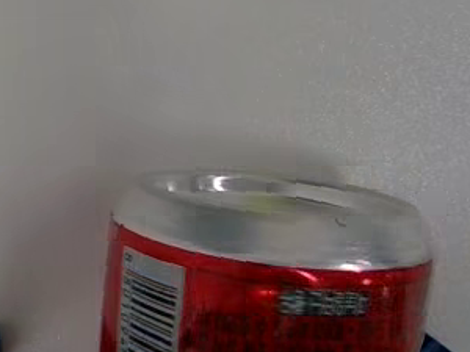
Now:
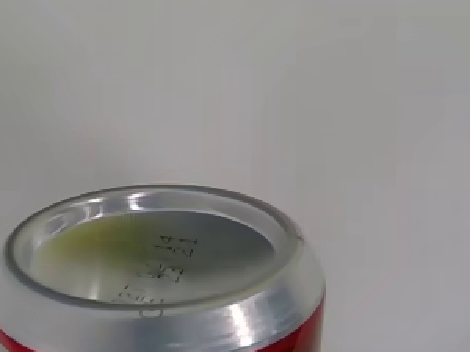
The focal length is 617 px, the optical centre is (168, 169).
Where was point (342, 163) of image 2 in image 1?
out of view
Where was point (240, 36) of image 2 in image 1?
out of view
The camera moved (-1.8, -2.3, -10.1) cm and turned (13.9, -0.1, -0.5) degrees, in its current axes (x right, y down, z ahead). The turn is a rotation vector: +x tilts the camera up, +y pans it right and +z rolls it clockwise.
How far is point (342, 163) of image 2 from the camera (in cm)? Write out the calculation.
In image 1: out of view, so can't triangulate
Depth ≈ 23.1 cm
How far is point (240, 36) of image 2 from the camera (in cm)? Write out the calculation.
In image 1: out of view, so can't triangulate
Depth ≈ 24.2 cm
